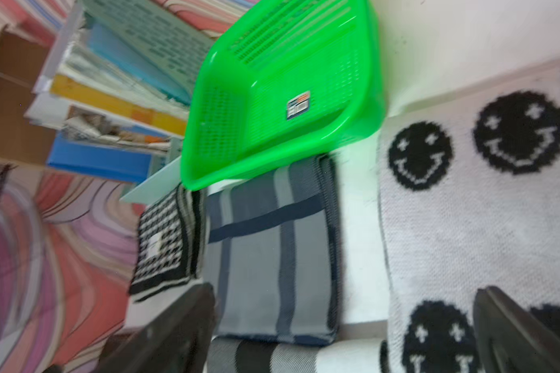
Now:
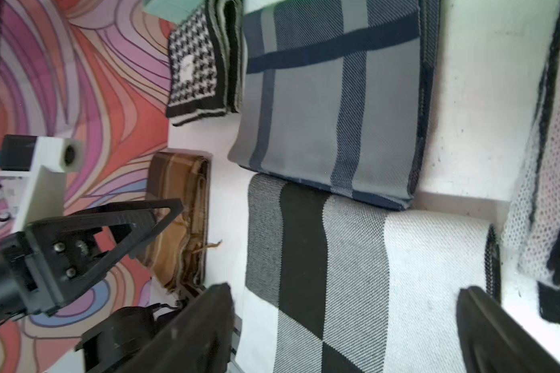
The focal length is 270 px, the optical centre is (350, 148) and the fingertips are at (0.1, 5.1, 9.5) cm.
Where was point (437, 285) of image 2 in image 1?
out of view
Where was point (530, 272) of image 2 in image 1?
[396, 372]
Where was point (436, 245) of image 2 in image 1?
[351, 369]
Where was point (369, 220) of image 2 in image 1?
[305, 360]
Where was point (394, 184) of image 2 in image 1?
[318, 323]
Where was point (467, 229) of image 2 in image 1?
[368, 349]
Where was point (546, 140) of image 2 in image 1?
[390, 274]
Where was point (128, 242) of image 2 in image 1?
out of view
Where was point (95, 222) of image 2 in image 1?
out of view
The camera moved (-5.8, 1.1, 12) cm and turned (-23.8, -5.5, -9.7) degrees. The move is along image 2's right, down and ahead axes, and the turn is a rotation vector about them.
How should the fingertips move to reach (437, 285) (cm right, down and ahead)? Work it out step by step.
Same point in image 1: out of view, so can't triangulate
Estimated depth ~ 20.4 cm
Right of the camera ~ 6.6 cm
Down from the camera ~ 9.7 cm
Offset = (right, down, depth) - fingertips = (6.6, 9.7, 20.4) - (0.1, 5.1, 9.5) = (6.5, 4.6, 10.9) cm
Would closing now pinch that exact spot? no
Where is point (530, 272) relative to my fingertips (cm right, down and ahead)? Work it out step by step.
Same point in image 1: (396, 372)
Lens distortion: small
Without the rotation = (396, 372) rotated by (23.8, 5.5, 9.7) degrees = (388, 232)
Parallax in x = 388 - 530 = -142 px
Pixels from centre = 388 - 350 = 38 px
Depth = (focal length * move right - pixels from centre * move ahead) / parallax = (270 * (-5.8) - 38 * 12) / (-142) = (-1566 - 456) / (-142) = -2022 / (-142) = 14.2 cm
Right of the camera ~ 9.5 cm
Down from the camera ~ 6.2 cm
Offset = (right, down, depth) - fingertips = (9.5, 6.2, 14.2) - (0.1, 5.1, 9.5) = (9.4, 1.1, 4.7) cm
Would closing now pinch that exact spot? no
